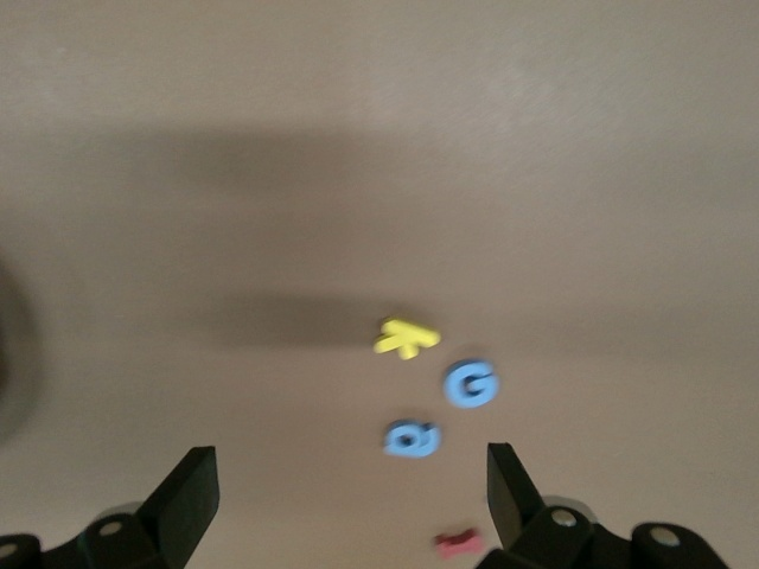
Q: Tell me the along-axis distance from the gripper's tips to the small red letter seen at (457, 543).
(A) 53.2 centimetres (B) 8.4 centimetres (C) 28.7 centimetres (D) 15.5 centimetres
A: D
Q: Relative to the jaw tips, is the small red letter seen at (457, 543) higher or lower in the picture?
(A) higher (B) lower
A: B
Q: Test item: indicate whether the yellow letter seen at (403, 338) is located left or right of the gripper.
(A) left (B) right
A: B
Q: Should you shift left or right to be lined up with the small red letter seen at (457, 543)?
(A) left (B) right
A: B
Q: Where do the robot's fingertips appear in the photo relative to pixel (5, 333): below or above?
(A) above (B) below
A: B
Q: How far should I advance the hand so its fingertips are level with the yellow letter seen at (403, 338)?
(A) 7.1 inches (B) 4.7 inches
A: B
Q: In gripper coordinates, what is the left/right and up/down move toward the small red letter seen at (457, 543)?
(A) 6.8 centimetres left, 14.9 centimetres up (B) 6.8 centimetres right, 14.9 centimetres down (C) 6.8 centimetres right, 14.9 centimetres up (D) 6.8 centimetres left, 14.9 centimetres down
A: B
